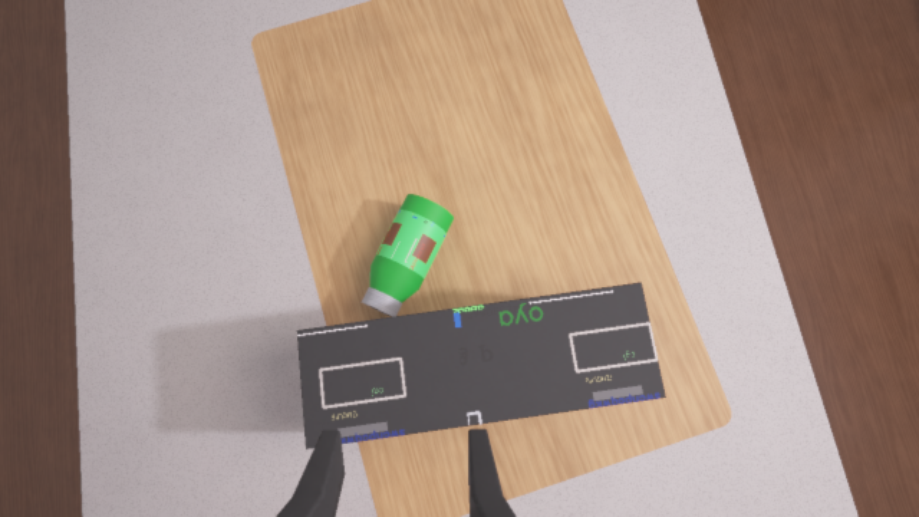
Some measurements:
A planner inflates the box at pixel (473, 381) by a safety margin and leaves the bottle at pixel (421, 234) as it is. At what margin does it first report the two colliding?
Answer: approx. 1 cm
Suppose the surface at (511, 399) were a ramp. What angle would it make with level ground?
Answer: approx. 0 deg
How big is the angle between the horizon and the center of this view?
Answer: approx. 78 deg
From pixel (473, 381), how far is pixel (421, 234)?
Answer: approx. 14 cm
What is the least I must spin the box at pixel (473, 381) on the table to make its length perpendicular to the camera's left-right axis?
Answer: approx. 85 deg
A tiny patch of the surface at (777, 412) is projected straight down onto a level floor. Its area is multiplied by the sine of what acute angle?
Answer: approx. 90 deg
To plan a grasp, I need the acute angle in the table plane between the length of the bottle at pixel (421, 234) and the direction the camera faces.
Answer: approx. 29 deg
